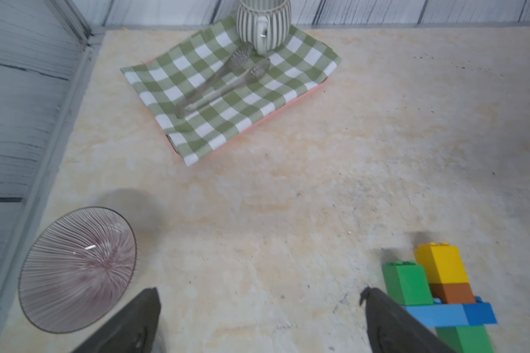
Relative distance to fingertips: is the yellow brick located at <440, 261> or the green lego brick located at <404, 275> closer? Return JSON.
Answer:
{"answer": "green lego brick"}
